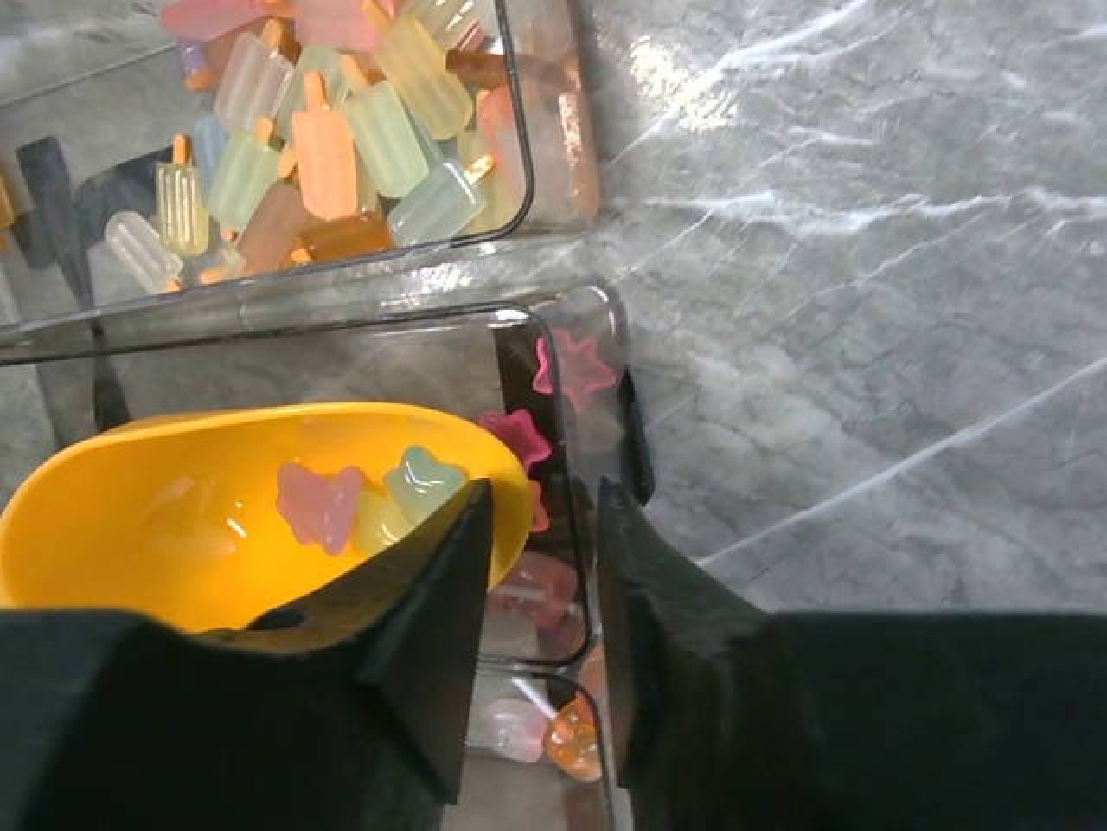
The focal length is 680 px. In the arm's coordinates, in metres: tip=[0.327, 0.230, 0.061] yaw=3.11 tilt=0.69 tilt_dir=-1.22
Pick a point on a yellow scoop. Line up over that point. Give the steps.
Yellow scoop: at (151, 518)
Spot straight below the gripper: (542, 496)
Offset right in the image ≈ -0.096 m
Offset up in the image ≈ -0.011 m
Image right, in the arm's axes = (cos(yaw), sin(yaw)) = (cos(3.11), sin(3.11)) = (-1.000, 0.032)
Image up, in the arm's axes = (-sin(yaw), cos(yaw)) = (-0.032, -1.000)
Move = offset right · image right + offset up · image up = -0.096 · (-1.000, 0.032) + (-0.011) · (-0.032, -1.000) = (0.096, 0.008) m
Goal = tip + move = (0.327, 0.230) + (0.096, 0.008) = (0.423, 0.238) m
Distance to move = √(0.096² + 0.008²) = 0.096 m
Lined up already (within 0.02 m)? 0.096 ≥ 0.02, so no
